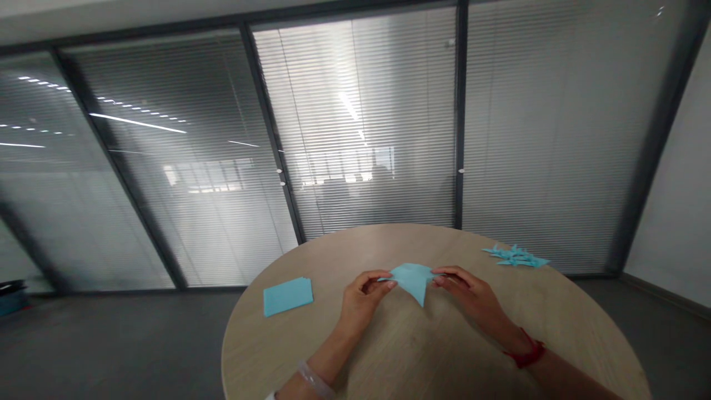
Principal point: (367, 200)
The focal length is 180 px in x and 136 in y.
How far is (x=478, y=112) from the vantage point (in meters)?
1.02

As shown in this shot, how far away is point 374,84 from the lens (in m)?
1.78

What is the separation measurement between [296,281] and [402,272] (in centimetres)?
34.9

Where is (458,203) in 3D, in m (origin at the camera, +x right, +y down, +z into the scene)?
(0.595, 0.027, 1.164)

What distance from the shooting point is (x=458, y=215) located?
46.98 inches

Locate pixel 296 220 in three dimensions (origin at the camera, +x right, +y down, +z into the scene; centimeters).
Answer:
(-50.2, 18.4, 125.0)

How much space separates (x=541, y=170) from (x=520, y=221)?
0.43 metres

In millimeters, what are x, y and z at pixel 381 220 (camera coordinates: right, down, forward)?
(145, 291, 1935)

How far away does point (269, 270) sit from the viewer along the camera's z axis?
1.869 feet

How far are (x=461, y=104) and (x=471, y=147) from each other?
310 mm

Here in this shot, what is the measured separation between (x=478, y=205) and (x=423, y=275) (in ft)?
3.44

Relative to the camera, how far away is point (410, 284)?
0.30 m

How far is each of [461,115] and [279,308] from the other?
1348 mm

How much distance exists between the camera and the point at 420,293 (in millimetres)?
282

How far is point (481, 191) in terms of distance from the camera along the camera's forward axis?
1137 mm

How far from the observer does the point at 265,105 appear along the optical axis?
39.81 inches

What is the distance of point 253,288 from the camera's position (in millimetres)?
483
